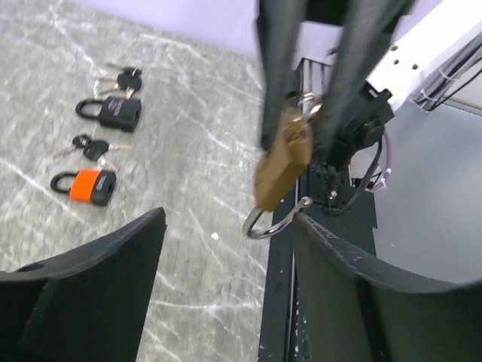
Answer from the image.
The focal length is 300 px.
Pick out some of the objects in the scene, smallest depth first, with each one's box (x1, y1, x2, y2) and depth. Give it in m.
orange and black padlock: [50, 169, 117, 206]; 0.352 m
black key: [53, 133, 93, 158]; 0.404 m
black padlock: [75, 97, 142, 133]; 0.423 m
black key: [117, 73, 142, 99]; 0.483 m
black key: [107, 62, 142, 78]; 0.506 m

